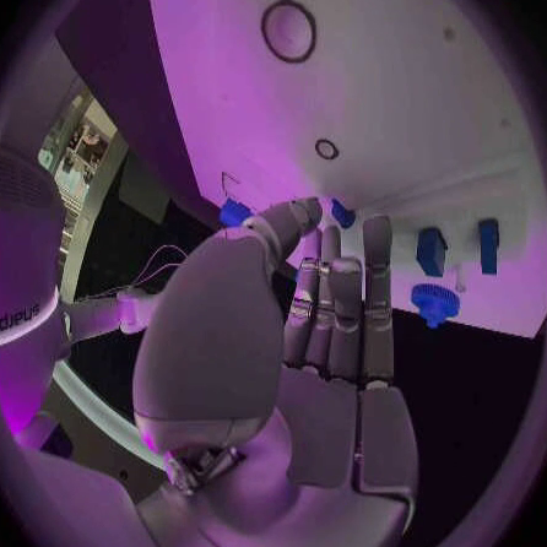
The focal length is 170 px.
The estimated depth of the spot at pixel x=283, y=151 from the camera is 9.4 cm.
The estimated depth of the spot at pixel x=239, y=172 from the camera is 12.2 cm.
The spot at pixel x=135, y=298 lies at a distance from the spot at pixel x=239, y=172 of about 47.4 cm.
